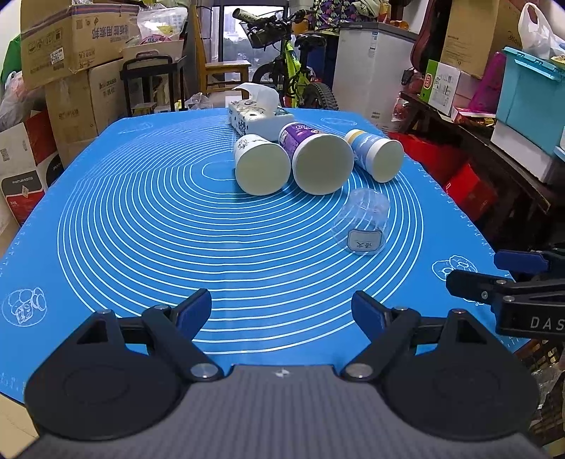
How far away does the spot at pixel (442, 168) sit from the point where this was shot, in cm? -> 96.9 centimetres.
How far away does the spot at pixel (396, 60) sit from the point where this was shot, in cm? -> 111.7 centimetres.
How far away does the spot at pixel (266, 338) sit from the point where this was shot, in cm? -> 18.7 centimetres.
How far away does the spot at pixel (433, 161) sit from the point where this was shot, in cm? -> 96.4 centimetres.
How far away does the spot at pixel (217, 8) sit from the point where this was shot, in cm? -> 202.3 centimetres.
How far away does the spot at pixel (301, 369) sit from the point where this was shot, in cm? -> 6.0 centimetres.
